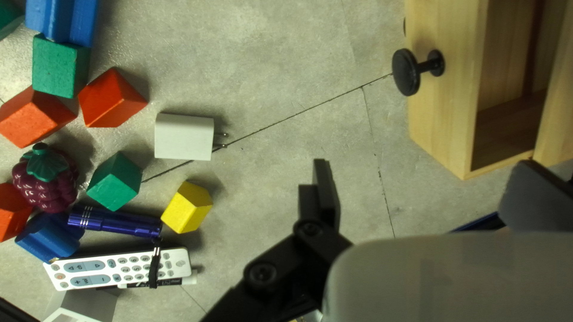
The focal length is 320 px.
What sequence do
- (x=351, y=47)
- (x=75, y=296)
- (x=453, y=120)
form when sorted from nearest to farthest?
(x=453, y=120) < (x=351, y=47) < (x=75, y=296)

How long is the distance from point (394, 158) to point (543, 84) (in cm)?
16.7

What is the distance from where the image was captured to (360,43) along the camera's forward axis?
1.035ft

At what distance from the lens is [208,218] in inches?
15.15

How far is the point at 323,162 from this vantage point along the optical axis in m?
0.14

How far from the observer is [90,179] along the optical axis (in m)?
0.32

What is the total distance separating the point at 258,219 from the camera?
1.327ft

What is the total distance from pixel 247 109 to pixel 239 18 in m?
0.09

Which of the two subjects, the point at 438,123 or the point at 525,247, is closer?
the point at 525,247

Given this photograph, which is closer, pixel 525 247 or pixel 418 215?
pixel 525 247

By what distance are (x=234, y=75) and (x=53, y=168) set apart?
0.17 meters

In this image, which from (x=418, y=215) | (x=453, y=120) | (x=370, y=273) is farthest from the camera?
(x=418, y=215)

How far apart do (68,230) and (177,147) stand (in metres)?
0.14

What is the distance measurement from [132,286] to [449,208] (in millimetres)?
453

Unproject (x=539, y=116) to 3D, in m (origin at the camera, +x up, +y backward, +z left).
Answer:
(0.035, -0.249, -0.197)

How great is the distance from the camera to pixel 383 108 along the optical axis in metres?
0.36

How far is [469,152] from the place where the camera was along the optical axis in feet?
0.69

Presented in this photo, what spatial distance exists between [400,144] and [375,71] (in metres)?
0.11

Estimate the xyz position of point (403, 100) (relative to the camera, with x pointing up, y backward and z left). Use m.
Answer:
(0.070, -0.362, -0.133)

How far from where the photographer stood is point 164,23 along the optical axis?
10.53 inches

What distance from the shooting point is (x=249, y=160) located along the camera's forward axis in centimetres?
35.6

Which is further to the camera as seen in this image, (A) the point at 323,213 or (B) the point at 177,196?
(B) the point at 177,196

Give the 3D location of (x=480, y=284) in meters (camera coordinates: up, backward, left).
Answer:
(-0.026, -0.068, -0.041)
